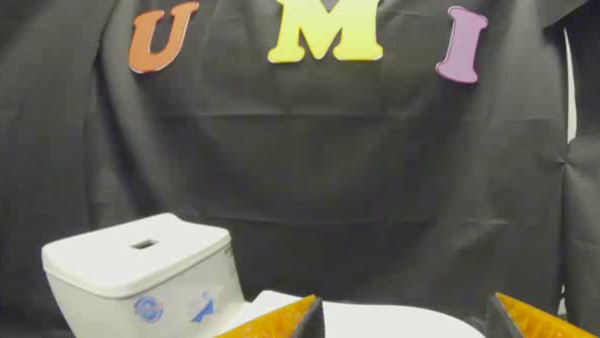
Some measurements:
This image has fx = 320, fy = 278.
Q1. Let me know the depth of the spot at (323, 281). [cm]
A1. 113.9 cm.

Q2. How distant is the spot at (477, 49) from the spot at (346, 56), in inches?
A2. 17.8 in or so.

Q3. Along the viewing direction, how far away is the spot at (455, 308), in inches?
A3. I'd say 39.3 in.

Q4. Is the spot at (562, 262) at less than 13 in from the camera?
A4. No

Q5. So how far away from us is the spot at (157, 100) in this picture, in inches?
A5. Close to 48.0 in.

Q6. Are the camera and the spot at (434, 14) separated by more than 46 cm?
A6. Yes

